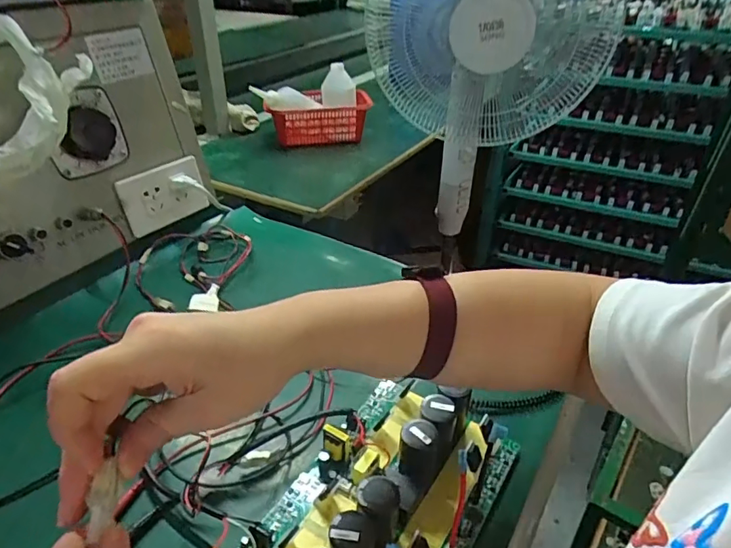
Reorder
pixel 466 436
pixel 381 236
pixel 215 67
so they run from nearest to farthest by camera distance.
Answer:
pixel 466 436
pixel 215 67
pixel 381 236

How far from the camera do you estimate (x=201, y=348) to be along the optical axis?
0.248 meters

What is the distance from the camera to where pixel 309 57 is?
1554 millimetres

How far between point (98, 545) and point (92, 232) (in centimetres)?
45.1

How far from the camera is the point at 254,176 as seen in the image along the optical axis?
90.0cm

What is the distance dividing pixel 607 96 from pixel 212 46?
0.931 metres

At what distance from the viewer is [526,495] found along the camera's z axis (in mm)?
420

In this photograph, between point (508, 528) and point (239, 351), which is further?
point (508, 528)

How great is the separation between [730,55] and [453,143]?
0.923 m

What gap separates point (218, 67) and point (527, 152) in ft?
2.681

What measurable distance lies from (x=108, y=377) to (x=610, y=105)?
1.386 meters

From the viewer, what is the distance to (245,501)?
15.88 inches

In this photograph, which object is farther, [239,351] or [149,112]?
[149,112]

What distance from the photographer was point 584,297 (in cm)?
34.5

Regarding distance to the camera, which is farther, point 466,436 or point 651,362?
point 466,436

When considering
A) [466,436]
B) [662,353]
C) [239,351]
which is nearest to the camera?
[239,351]

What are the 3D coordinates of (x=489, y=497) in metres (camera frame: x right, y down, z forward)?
(0.098, 0.176, 0.399)

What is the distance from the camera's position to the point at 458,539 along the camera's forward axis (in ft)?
1.221

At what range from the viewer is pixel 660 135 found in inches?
49.23

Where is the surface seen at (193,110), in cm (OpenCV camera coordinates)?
(-35.0, -33.4, 103.6)

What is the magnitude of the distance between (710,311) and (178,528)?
1.256ft

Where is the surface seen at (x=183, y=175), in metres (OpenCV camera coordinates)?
(-0.233, -0.127, 0.651)

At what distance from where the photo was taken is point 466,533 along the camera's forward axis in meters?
0.376
